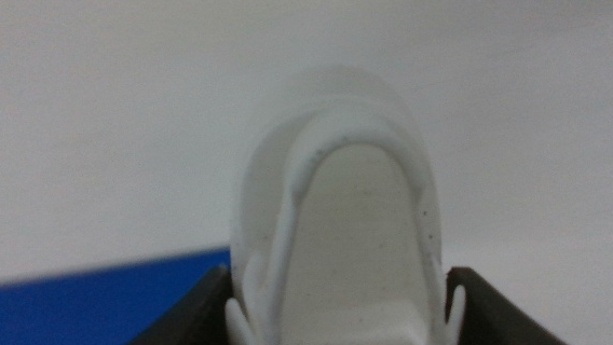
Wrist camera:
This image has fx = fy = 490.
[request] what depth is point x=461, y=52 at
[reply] 21.4 cm
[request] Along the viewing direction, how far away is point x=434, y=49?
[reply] 21.4 cm
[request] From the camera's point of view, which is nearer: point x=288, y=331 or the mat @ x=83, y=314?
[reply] point x=288, y=331
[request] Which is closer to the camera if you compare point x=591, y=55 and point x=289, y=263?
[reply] point x=289, y=263
